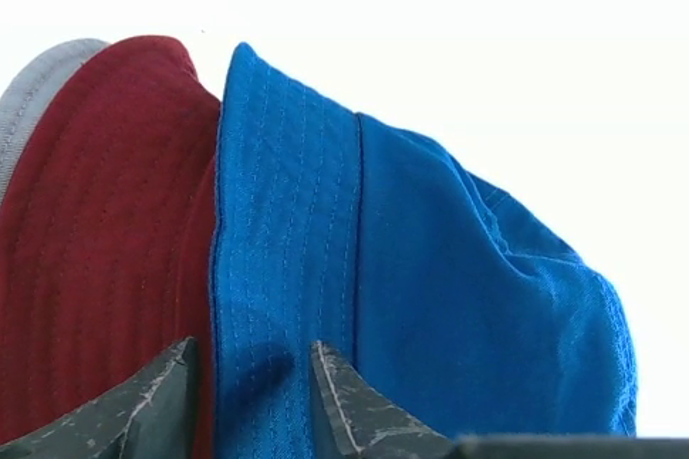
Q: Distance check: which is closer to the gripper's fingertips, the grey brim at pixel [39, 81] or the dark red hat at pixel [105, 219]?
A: the dark red hat
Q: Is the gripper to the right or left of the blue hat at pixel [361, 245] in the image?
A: left
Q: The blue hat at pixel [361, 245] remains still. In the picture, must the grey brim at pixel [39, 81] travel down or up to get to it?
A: down
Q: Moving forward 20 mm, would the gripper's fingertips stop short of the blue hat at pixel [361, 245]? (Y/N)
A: Y
